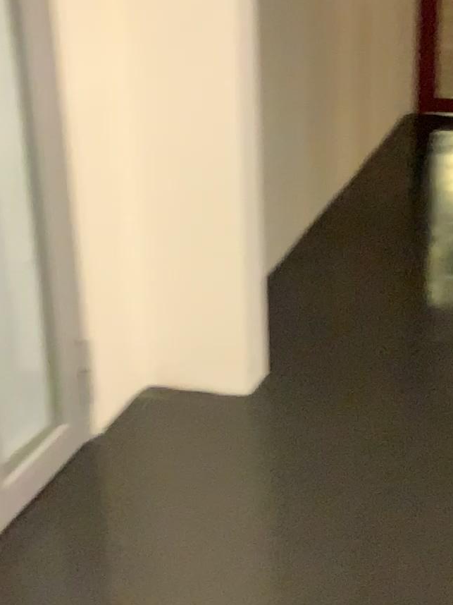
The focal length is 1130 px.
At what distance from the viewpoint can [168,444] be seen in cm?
299

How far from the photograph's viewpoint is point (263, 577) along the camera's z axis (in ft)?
8.03

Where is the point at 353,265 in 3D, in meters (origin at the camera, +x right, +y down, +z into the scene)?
(0.47, -0.14, 4.15)

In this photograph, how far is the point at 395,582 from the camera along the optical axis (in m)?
2.40

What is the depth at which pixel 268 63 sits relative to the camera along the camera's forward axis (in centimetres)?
310

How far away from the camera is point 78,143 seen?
2808mm

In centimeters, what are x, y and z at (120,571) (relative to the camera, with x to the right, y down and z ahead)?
(-23, 58, 250)

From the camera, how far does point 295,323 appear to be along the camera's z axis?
12.0ft

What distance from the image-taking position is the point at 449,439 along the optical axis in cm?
294

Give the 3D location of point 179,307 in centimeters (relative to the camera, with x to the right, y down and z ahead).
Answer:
(-13, 1, 325)

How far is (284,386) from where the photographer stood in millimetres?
3260

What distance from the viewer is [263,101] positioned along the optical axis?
3.02 metres
